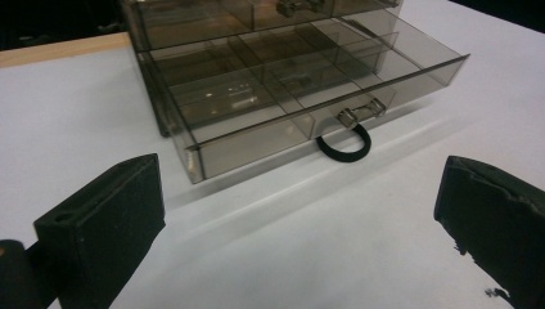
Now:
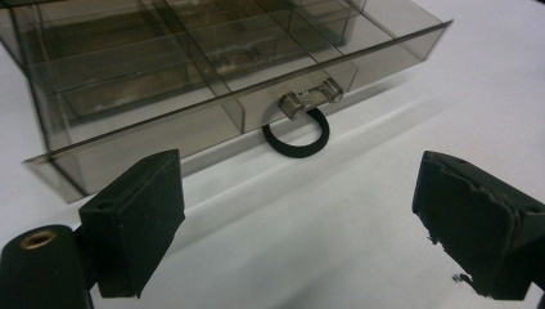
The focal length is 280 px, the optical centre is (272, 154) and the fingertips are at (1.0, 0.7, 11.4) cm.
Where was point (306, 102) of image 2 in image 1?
[358, 116]
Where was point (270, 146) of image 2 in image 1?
[324, 153]
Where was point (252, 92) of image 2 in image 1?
[318, 108]
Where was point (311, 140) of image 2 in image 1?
[357, 149]
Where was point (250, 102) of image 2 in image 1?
[317, 115]
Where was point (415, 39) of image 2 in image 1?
[439, 69]
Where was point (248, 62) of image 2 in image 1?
[301, 87]
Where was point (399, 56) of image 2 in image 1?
[426, 82]
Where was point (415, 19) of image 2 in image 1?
[438, 53]
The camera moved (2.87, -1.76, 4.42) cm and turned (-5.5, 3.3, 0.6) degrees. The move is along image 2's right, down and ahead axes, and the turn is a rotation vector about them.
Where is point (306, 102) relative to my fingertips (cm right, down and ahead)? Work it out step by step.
In image 1: (358, 116)
Lens distortion: small
Without the rotation = (358, 116) rotated by (5.5, -3.3, -0.6) degrees = (341, 88)
Shift in x = 341 − 306 = 35 px
Pixels from centre = 341 − 272 = 69 px
Depth = (focal length × move right − pixels from centre × move ahead) ÷ shift = (280 × 2.87 − 69 × 4.42) ÷ 35 = (803.6 − 304.98) ÷ 35 = 498.62 ÷ 35 = 14.2 cm
Right of the camera = (x − centre x) × depth ÷ focal length = (306 − 272) × 14.2 ÷ 280 = 1.7 cm
Down from the camera = (y − centre y) × depth ÷ focal length = (102 − 154) × 14.2 ÷ 280 = -2.6 cm
From the fingertips = (right, down, depth) − fingertips = (1.7, -2.6, 14.2) − (1.0, 0.7, 11.4) = (0.7, -3.3, 2.8) cm
Between the fingers? no
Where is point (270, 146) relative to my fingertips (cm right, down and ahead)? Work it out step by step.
In image 1: (324, 153)
Lens distortion: small
Without the rotation = (324, 153) rotated by (5.5, -3.3, -0.6) degrees = (308, 126)
Shift in x = 308 − 270 = 38 px
Pixels from centre = 308 − 272 = 36 px
Depth = (focal length × move right − pixels from centre × move ahead) ÷ shift = (280 × 2.87 − 36 × 4.42) ÷ 38 = (803.6 − 159.12) ÷ 38 = 644.48 ÷ 38 = 17.0 cm
Right of the camera = (x − centre x) × depth ÷ focal length = (270 − 272) × 17.0 ÷ 280 = -0.1 cm
Down from the camera = (y − centre y) × depth ÷ focal length = (146 − 154) × 17.0 ÷ 280 = -0.5 cm
From the fingertips = (right, down, depth) − fingertips = (-0.1, -0.5, 17.0) − (1.0, 0.7, 11.4) = (-1.1, -1.2, 5.6) cm
Between the fingers? no
